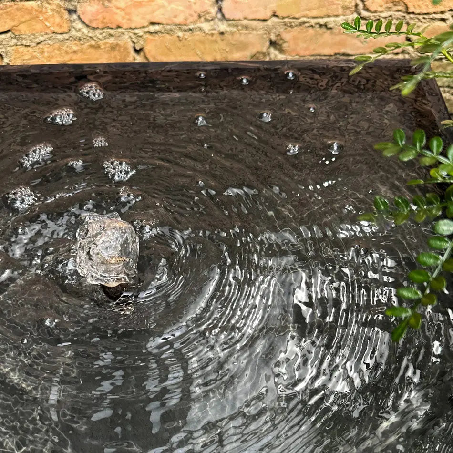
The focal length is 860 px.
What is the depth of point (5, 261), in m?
0.917
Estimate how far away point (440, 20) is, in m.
1.489
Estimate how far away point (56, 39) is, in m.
1.477
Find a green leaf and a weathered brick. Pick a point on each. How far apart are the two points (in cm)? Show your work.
Green leaf: at (398, 311), depth: about 79.1 cm
Weathered brick: at (74, 53), depth: about 149.7 cm
Gap across the image: about 57.1 cm
Depth gap = 149.7 - 79.1 = 70.6 cm
Straight-line distance = sqrt(gap across the image^2 + depth gap^2) = sqrt(57.1^2 + 70.6^2) = 90.8 cm
